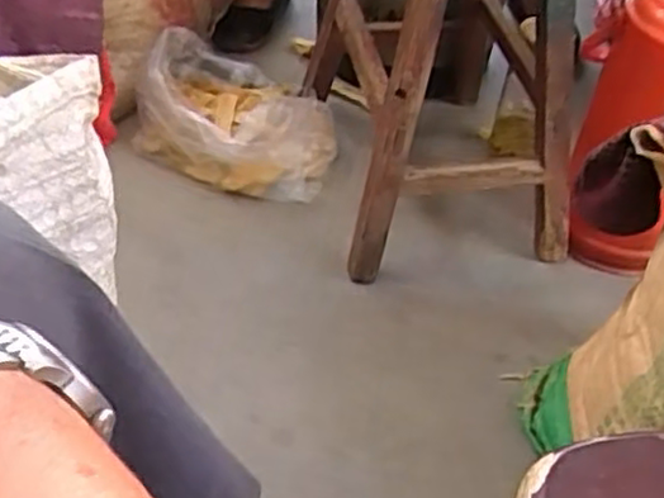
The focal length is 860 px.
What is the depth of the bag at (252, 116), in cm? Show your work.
Endpoints: (140, 77), (327, 173)
Physical size ~ 27.1 cm
Apparent size = sqrt((327 - 140)**2 + (173 - 77)**2) = 210 px
Distance from the camera = focal length * physical size / apparent size = 860 * 27.1 / 210 = 111.0 cm
